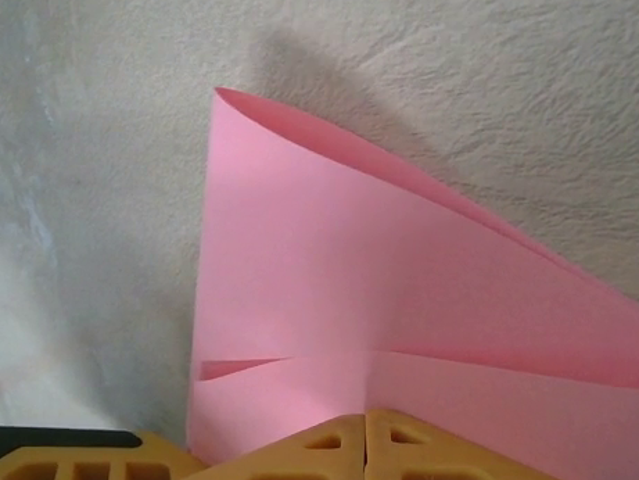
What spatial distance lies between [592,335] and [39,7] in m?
0.125

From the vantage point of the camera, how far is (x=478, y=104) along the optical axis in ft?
0.206

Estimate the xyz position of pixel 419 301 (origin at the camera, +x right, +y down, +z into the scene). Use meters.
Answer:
(0.014, 0.009, 0.078)

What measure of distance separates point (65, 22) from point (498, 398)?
0.110m

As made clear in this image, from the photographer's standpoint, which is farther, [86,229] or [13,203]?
[13,203]

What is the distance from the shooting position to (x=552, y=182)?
6.0cm

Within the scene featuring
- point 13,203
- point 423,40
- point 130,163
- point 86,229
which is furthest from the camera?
point 13,203

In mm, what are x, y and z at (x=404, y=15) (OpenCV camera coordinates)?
(10, -27, 65)

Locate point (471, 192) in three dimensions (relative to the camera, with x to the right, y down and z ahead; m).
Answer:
(0.019, -0.006, 0.067)

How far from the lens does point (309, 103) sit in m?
0.080

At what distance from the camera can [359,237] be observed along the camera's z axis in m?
0.080

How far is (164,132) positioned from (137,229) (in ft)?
0.095

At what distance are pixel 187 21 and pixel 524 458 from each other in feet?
0.279

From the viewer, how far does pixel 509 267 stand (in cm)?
6.7

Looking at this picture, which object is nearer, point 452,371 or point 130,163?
point 452,371

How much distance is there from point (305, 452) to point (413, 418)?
0.020 meters

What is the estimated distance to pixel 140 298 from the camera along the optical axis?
13.8 cm

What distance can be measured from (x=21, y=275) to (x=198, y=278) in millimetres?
105

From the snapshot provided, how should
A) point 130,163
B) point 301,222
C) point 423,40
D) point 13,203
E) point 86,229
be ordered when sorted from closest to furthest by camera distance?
point 423,40
point 301,222
point 130,163
point 86,229
point 13,203

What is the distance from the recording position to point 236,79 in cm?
8.9

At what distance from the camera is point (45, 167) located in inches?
5.80

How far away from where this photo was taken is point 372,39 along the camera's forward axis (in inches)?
2.73
